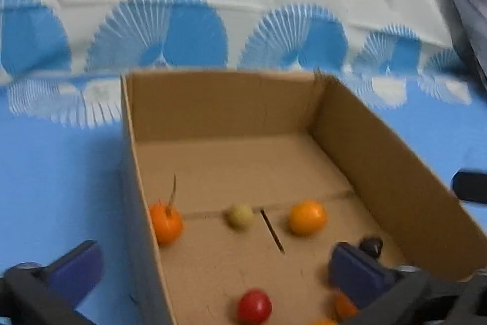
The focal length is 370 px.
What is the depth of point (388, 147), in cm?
38.9
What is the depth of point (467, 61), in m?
0.94
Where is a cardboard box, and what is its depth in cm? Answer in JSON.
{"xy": [271, 142], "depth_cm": 51.0}
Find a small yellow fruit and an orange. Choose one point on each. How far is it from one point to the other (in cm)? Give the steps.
Small yellow fruit: pixel (238, 215), depth ~ 37.7 cm
Orange: pixel (307, 218), depth ~ 37.1 cm
Difference across the image ~ 7.1 cm
Depth difference = 37.7 - 37.1 = 0.6 cm
Distance = sqrt(difference across the image**2 + depth difference**2) = sqrt(7.1**2 + 0.6**2) = 7.1 cm
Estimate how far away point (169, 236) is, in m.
0.34
